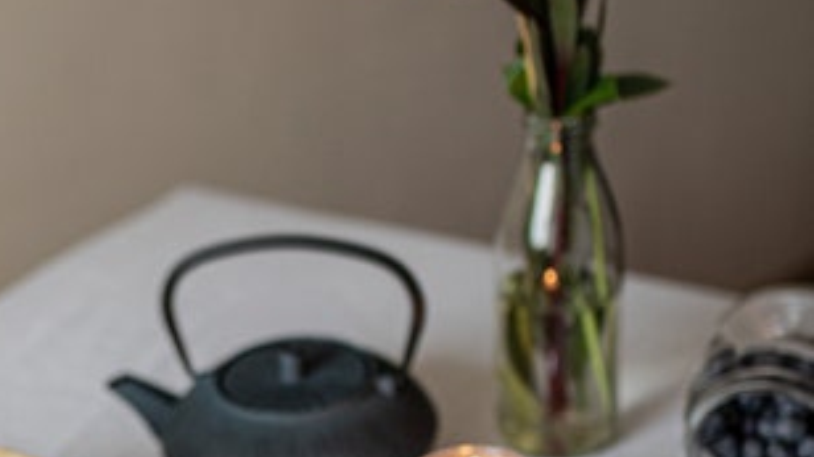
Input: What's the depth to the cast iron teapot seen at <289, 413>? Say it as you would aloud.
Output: One hundred fifty-six centimetres
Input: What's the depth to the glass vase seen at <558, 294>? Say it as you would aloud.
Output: One hundred sixty-two centimetres
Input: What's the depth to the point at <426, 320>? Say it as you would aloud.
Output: One hundred eighty centimetres
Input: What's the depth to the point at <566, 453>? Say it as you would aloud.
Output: One hundred sixty-five centimetres
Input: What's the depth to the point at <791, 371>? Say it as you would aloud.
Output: One hundred fifty-four centimetres
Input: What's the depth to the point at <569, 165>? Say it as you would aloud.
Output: One hundred fifty-nine centimetres
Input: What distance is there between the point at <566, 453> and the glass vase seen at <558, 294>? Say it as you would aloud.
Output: Nine centimetres
